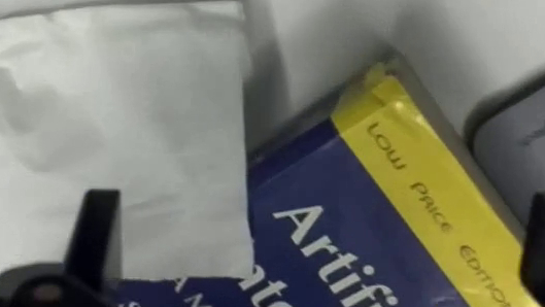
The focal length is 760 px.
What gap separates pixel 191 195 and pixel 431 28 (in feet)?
0.329

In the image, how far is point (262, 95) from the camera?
283 mm

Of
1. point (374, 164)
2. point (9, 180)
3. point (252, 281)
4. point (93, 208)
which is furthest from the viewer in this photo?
point (9, 180)

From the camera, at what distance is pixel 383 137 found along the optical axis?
0.777 ft

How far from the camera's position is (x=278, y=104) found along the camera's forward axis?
0.284 m

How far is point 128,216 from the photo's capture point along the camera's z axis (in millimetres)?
262

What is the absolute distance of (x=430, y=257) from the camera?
0.813ft

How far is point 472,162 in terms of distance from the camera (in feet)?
0.846

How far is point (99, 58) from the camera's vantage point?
10.48 inches

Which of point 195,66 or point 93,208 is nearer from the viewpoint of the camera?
point 93,208

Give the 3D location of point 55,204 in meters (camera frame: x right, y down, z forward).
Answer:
(-0.083, 0.020, 0.281)

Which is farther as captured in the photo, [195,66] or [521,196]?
[521,196]

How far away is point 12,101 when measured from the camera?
28.0 cm

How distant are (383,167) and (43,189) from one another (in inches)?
5.02

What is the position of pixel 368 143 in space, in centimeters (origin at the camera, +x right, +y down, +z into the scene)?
(2.9, -0.3, 23.8)

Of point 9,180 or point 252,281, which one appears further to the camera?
point 9,180

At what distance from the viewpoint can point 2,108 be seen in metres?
0.281

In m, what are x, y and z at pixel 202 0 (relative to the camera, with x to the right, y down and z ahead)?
(-0.026, -0.056, 0.275)

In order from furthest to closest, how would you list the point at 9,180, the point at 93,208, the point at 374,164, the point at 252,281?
the point at 9,180, the point at 252,281, the point at 374,164, the point at 93,208

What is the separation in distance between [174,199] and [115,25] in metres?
0.067

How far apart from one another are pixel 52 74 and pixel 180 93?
5.5cm

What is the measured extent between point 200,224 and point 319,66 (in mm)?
73

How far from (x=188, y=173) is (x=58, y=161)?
0.181 feet
